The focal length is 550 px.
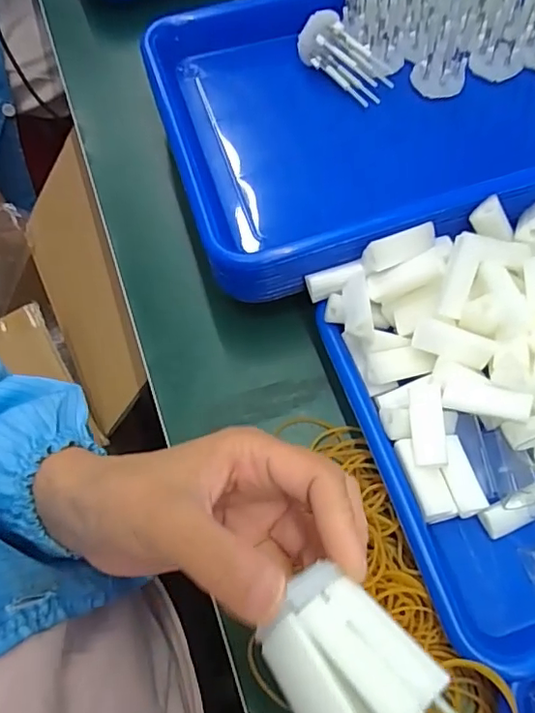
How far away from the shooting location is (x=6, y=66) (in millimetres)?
885

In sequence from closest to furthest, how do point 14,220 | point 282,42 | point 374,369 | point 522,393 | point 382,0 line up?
1. point 522,393
2. point 374,369
3. point 382,0
4. point 282,42
5. point 14,220

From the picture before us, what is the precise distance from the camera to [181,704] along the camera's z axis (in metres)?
0.354

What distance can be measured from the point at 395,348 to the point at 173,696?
10.45 inches

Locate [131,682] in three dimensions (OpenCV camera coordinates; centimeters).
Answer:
(-7.9, 19.3, 31.6)

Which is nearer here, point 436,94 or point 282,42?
point 436,94

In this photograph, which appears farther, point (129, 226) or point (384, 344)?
point (129, 226)

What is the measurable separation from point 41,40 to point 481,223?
2.708ft

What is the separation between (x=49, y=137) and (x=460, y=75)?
2.673ft

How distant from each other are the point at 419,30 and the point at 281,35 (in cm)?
11.1

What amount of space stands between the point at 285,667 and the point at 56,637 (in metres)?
0.135

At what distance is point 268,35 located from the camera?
1.517ft

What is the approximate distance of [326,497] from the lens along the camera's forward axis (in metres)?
0.204

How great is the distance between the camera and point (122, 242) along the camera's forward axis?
439 millimetres

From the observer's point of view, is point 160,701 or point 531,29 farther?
point 531,29

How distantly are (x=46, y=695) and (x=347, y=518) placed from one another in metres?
0.159

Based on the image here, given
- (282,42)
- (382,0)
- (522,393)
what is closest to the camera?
(522,393)

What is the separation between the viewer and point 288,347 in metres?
0.393

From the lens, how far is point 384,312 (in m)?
0.355

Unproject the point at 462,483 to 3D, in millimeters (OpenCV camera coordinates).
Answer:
(111, 73, 303)

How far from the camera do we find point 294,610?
0.585 feet

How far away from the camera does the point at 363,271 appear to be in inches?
13.57

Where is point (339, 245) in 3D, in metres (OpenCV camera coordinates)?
(0.045, -0.067, 0.340)
